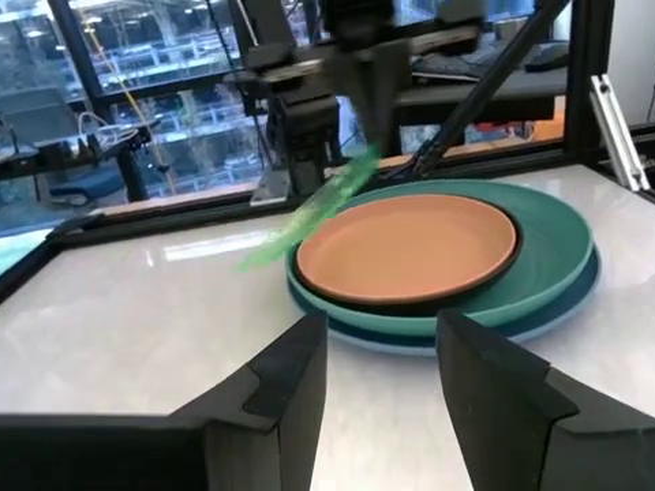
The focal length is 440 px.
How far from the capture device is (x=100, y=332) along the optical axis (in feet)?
1.332

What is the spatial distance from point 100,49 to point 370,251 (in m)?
3.127

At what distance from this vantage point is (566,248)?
0.334 meters

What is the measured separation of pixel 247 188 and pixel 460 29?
0.404 m

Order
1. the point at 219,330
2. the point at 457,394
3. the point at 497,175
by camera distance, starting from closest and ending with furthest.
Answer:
1. the point at 457,394
2. the point at 219,330
3. the point at 497,175

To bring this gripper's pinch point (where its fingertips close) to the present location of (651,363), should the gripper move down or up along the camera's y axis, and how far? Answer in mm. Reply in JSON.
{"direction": "down", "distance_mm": 52}

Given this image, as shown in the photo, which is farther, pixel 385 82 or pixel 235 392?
pixel 385 82

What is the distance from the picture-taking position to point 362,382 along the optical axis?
0.293m

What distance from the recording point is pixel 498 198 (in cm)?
42.2

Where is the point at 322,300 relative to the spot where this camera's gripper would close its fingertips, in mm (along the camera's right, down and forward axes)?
(-16, 21, 217)

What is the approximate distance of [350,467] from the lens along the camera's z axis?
0.239 meters

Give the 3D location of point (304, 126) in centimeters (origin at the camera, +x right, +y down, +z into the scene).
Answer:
(-2.7, -14.6, 54.2)

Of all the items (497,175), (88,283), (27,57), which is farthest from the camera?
(27,57)

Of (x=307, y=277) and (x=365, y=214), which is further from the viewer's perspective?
(x=365, y=214)

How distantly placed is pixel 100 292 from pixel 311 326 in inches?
17.84

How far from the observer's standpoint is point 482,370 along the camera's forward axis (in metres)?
0.077

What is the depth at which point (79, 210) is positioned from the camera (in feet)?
8.975

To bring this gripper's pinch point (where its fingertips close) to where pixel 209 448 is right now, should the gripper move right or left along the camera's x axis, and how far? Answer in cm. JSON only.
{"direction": "left", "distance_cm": 2.2}

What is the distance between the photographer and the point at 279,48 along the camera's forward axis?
1.141 feet

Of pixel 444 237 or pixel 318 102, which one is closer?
pixel 444 237

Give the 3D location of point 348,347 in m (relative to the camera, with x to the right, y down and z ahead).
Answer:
(0.016, 0.075, 0.327)

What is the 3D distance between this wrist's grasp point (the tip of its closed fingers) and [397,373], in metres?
0.200

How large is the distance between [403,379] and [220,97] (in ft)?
9.886

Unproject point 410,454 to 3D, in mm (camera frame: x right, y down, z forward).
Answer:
(45, 115, 239)

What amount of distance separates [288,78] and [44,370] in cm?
31.6

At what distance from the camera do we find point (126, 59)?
9.443ft
